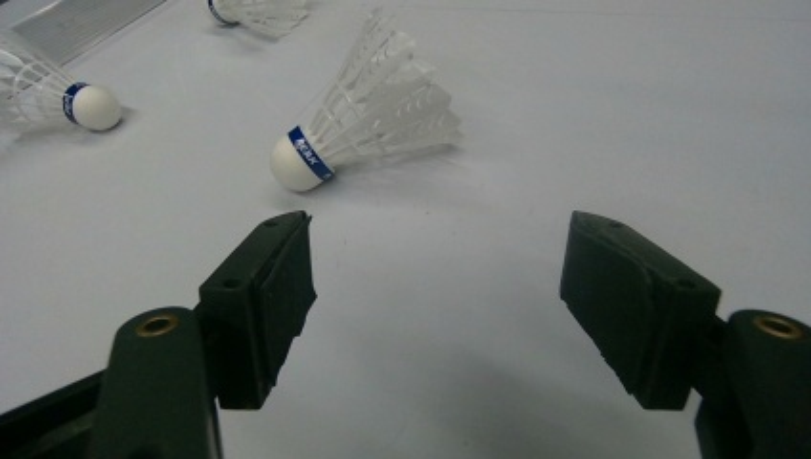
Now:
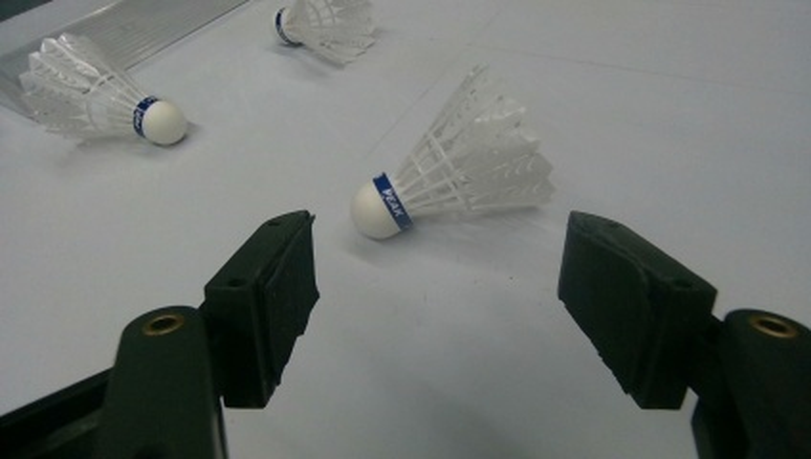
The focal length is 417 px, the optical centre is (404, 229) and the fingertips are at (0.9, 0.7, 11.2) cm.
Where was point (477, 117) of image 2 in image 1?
[374, 56]
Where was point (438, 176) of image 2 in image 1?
[347, 120]
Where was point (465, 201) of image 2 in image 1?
[377, 143]
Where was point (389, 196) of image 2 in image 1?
[301, 145]
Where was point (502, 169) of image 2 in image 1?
[403, 104]
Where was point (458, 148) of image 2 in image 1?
[359, 88]
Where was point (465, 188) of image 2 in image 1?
[373, 128]
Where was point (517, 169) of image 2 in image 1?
[417, 102]
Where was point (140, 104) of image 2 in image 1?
[68, 90]
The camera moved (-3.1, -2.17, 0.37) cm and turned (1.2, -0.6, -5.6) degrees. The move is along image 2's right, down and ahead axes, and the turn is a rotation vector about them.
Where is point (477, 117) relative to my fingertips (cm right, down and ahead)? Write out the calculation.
Same point in image 1: (374, 56)
Lens distortion: small
Corrected for the turn = (374, 56) rotated by (-1.2, 0.6, 5.6) degrees = (395, 64)
Parallax in x = 395 - 477 = -82 px
Pixels from centre = 395 - 404 = -9 px
Depth = (focal length * move right - pixels from centre * move ahead) / parallax = (417 * (-3.1) - (-9) * 0.37) / (-82) = (-1292.7 - (-3.33)) / (-82) = -1289.37 / (-82) = 15.7 cm
Right of the camera = (x - centre x) * depth / focal length = (477 - 404) * 15.7 / 417 = 2.7 cm
Down from the camera = (y - centre y) * depth / focal length = (117 - 229) * 15.7 / 417 = -4.2 cm
From the fingertips = (right, down, depth) - fingertips = (2.7, -4.2, 15.7) - (0.9, 0.7, 11.2) = (1.8, -4.9, 4.5) cm
If I closed now, would that point be between the fingertips? no
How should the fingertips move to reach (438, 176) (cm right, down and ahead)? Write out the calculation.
Same point in image 1: (347, 120)
Lens distortion: small
Corrected for the turn = (347, 120) rotated by (-1.2, 0.6, 5.6) degrees = (362, 125)
Parallax in x = 362 - 438 = -76 px
Pixels from centre = 362 - 404 = -42 px
Depth = (focal length * move right - pixels from centre * move ahead) / parallax = (417 * (-3.1) - (-42) * 0.37) / (-76) = (-1292.7 - (-15.54)) / (-76) = -1277.16 / (-76) = 16.8 cm
Right of the camera = (x - centre x) * depth / focal length = (438 - 404) * 16.8 / 417 = 1.4 cm
Down from the camera = (y - centre y) * depth / focal length = (176 - 229) * 16.8 / 417 = -2.1 cm
From the fingertips = (right, down, depth) - fingertips = (1.4, -2.1, 16.8) - (0.9, 0.7, 11.2) = (0.5, -2.8, 5.6) cm
If I closed now, would that point be between the fingertips? no
